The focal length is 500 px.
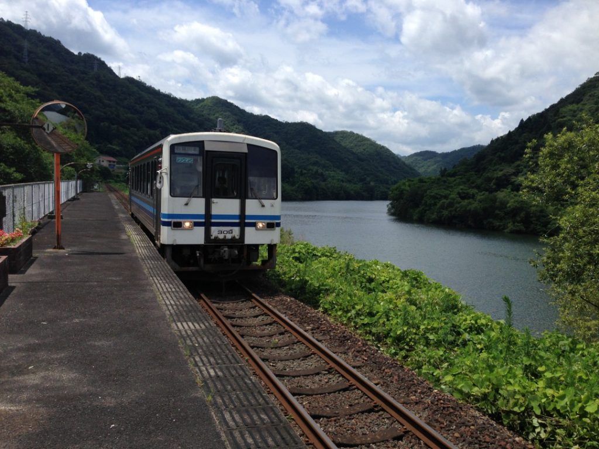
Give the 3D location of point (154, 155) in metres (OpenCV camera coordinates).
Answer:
(-3.49, -1.65, 12.02)

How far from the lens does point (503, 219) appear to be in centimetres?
5922

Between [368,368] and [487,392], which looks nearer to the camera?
[487,392]

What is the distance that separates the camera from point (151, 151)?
1261cm

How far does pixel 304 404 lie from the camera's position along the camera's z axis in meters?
5.52

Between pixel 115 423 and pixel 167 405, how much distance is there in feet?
1.59

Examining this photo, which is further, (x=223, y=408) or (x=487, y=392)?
(x=487, y=392)

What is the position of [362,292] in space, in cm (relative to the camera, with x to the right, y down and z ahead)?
(131, 140, 1036)

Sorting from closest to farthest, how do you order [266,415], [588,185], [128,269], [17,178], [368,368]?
1. [266,415]
2. [368,368]
3. [128,269]
4. [588,185]
5. [17,178]

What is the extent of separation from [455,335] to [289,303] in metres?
3.32

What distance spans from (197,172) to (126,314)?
12.8ft

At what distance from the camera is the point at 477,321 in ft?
28.0

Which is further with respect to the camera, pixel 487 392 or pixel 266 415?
pixel 487 392

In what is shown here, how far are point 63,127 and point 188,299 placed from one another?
39885 mm

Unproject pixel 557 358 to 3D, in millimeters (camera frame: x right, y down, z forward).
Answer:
(3652, 1898, 7086)

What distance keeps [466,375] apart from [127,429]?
411 cm

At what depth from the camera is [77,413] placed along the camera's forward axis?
4035 mm

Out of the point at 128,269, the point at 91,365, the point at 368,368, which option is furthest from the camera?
the point at 128,269

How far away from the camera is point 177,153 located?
10.0 m

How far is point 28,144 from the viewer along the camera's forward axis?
1337 inches

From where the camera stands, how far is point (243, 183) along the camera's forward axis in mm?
10320

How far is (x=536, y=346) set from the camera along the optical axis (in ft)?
25.3

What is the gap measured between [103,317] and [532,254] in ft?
118
